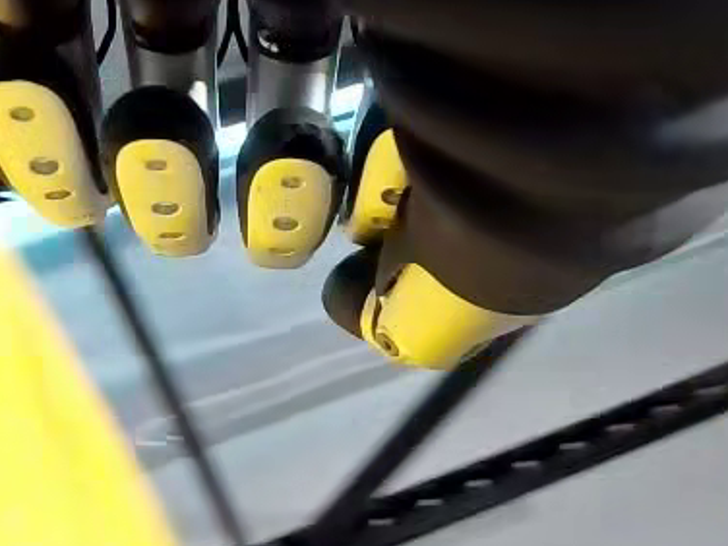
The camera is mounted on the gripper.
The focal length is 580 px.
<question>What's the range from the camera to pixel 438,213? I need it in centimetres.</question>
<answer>7.4 centimetres</answer>
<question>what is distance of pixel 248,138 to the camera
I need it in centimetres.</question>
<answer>11.6 centimetres</answer>
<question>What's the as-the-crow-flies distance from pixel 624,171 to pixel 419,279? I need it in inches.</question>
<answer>1.7 inches</answer>
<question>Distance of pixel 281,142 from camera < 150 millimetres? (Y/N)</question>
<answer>Y</answer>
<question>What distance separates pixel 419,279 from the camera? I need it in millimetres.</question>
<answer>92 millimetres</answer>
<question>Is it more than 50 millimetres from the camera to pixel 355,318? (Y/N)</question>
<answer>Y</answer>
